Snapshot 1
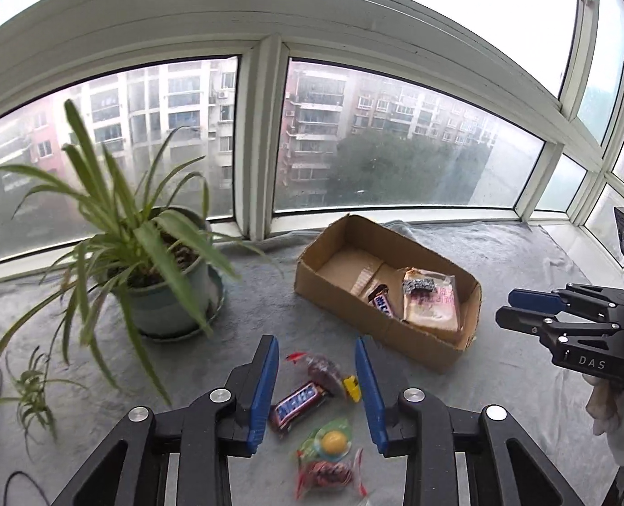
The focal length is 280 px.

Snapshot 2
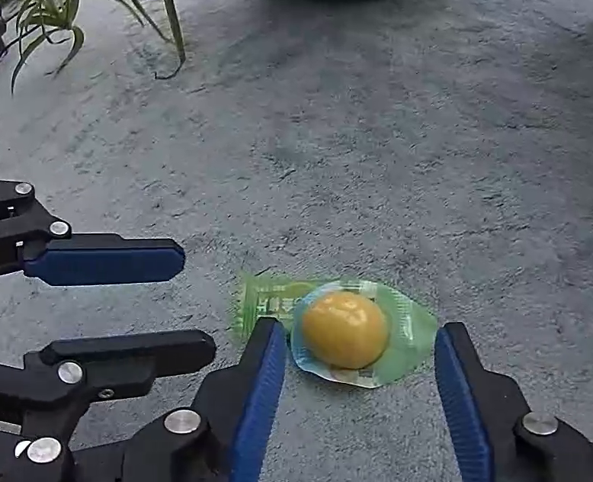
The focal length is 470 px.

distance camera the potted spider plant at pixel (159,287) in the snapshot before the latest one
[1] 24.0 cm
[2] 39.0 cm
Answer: 1
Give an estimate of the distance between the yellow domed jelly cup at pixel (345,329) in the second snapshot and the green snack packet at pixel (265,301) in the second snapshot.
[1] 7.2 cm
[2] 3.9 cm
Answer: 2
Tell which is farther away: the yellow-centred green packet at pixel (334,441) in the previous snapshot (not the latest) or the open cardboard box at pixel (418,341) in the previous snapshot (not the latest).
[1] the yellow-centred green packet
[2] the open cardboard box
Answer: 2
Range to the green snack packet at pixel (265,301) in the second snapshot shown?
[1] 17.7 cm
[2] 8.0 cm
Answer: 1
